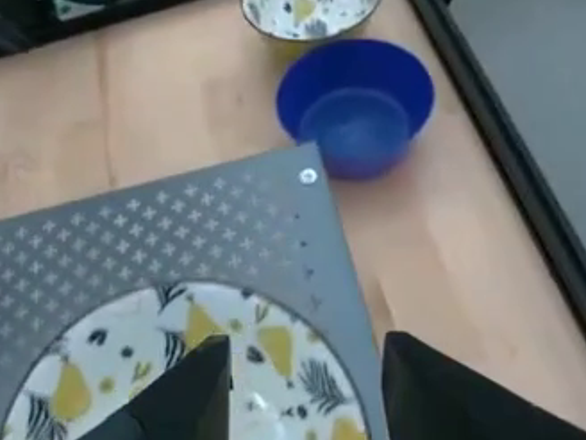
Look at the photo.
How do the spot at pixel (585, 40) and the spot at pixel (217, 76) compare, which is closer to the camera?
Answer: spot at pixel (217, 76)
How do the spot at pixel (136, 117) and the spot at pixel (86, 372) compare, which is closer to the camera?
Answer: spot at pixel (86, 372)
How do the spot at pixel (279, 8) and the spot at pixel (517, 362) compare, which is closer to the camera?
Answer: spot at pixel (517, 362)
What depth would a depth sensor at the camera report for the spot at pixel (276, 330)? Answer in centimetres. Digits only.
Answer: 20.0
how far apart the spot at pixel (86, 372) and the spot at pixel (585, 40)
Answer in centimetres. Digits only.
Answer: 177.5
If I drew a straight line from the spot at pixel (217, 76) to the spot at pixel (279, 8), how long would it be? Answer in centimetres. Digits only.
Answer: 8.4
